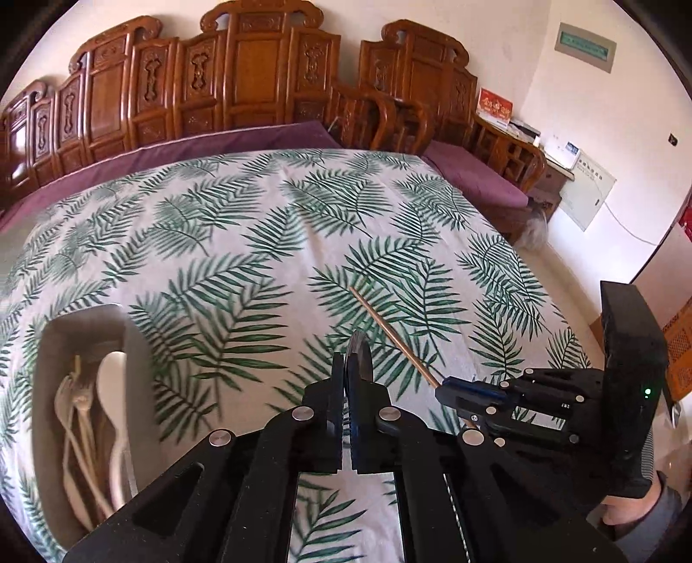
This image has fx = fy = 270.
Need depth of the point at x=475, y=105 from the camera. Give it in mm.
about 1091 millimetres
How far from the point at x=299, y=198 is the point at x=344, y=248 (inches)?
about 4.9 inches
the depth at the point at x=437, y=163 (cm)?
about 82.9 centimetres
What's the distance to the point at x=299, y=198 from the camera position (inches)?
about 14.8 inches
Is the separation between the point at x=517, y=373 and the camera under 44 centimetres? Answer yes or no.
yes
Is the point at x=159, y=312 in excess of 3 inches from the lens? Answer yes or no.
yes
